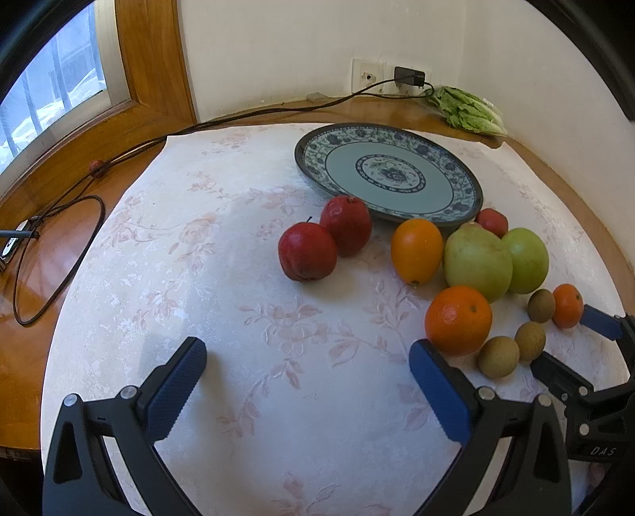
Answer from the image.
**Question:** Report the depth value at pixel (501,292). (Unit: inches)
**Answer:** 4 in

**Question:** Pixel (152,184) is how far from the camera? (Unit: inches)
**Answer:** 8 in

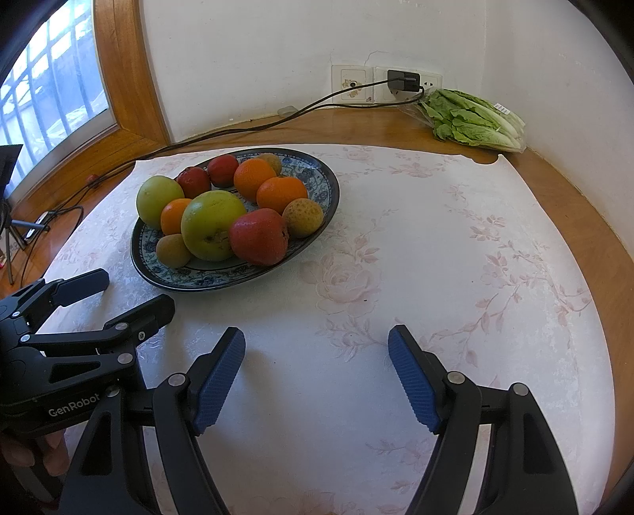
**Question:** Report the depth value at pixel (352,469). (Unit: inches)
**Answer:** 3 in

**Question:** Pixel (342,231) is how far from the camera? (Unit: inches)
**Answer:** 7 in

